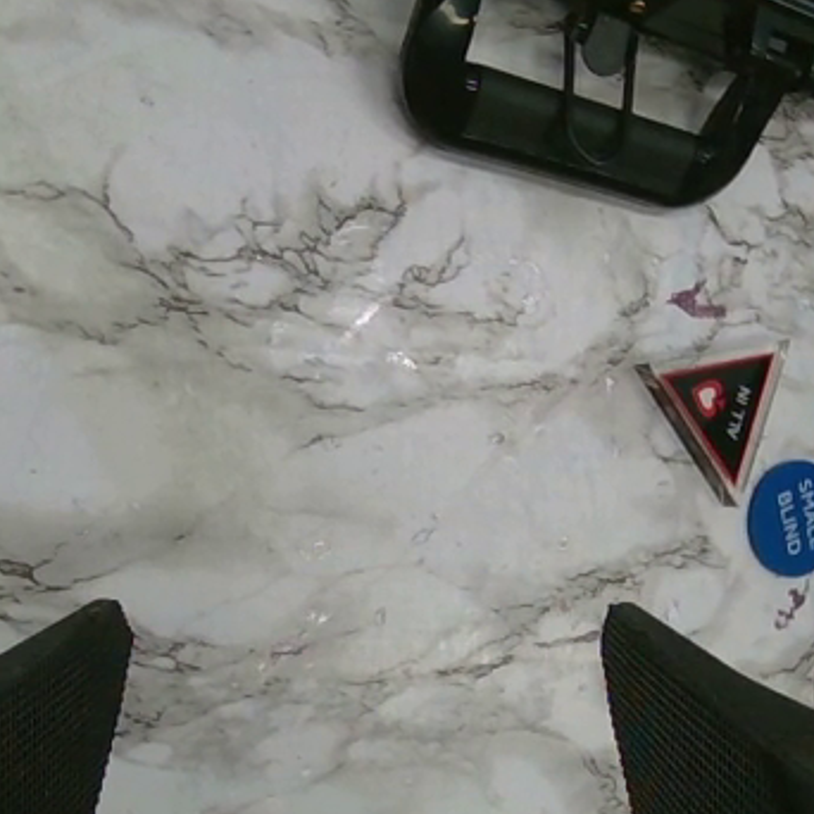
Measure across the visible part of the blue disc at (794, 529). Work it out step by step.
True size: about 4.8 cm
Opposite edges: (794, 462), (794, 577)
Apparent size = 577 - 462 = 115 px
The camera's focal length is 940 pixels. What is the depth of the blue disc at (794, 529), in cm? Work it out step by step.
Depth = focal length * true size / apparent size = 940 * 4.8 / 115 = 39.2 cm
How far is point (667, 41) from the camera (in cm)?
33.2
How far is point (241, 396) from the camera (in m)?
0.294
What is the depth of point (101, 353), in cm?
27.6
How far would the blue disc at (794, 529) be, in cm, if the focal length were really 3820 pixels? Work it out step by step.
Depth = focal length * true size / apparent size = 3820 * 4.8 / 115 = 159.4 cm
